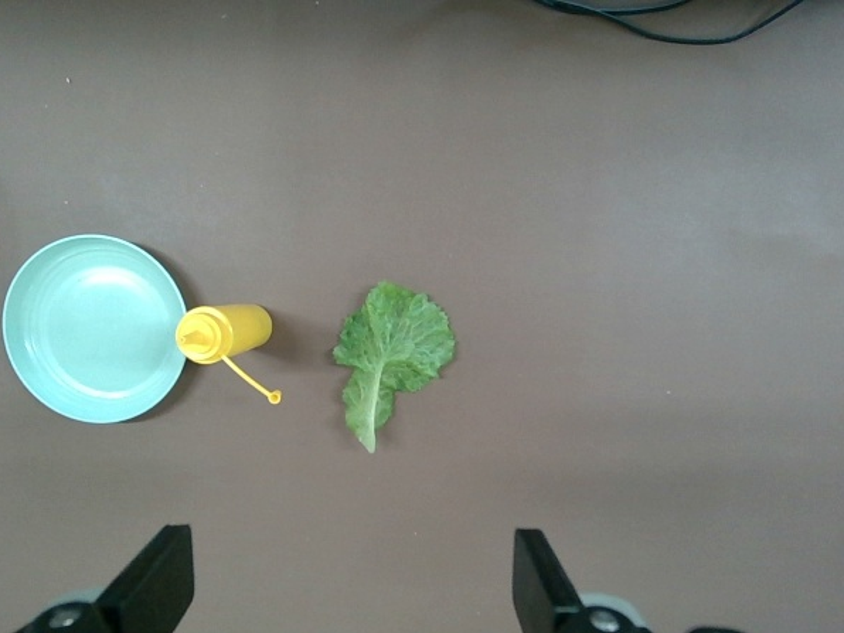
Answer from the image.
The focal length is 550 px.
Would a robot be mistaken if it reported that the green lettuce leaf appears right of the yellow squeeze bottle at (228, 333) in the camera image?
A. yes
B. no
B
Would the green lettuce leaf have to move leftward in the image to sit directly above or below the yellow squeeze bottle at (228, 333)?
A. no
B. yes
B
